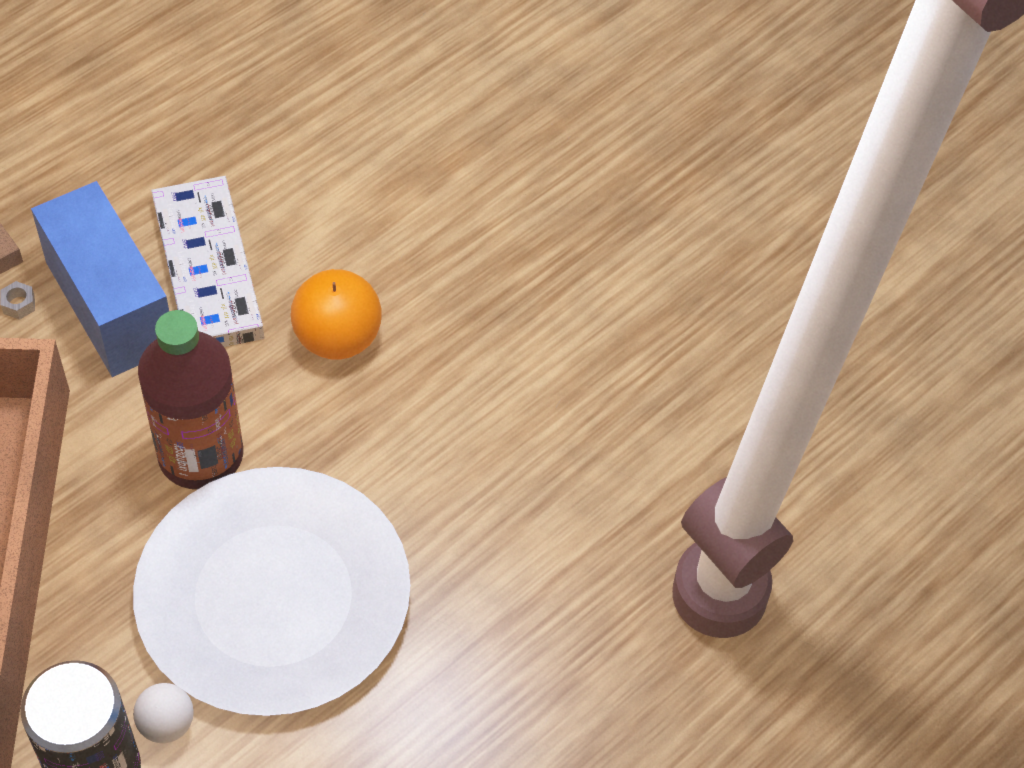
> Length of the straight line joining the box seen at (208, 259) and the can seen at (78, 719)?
0.46 m
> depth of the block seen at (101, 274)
1.58 m
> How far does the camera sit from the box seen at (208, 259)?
1.66 m
